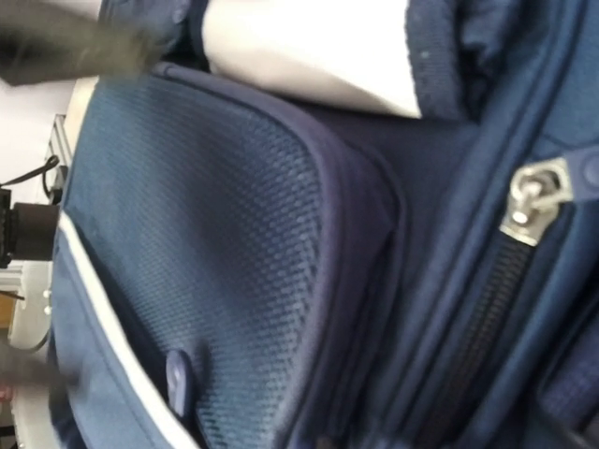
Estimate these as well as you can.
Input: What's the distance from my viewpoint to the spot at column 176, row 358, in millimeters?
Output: About 140 millimeters.
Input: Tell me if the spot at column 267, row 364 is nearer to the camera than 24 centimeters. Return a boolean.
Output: True
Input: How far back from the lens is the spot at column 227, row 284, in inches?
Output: About 5.1 inches.
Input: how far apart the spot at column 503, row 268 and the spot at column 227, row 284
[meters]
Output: About 0.071 meters.
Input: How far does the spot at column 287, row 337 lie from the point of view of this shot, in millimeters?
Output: About 108 millimeters.
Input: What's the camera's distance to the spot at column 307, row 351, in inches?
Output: About 4.1 inches.
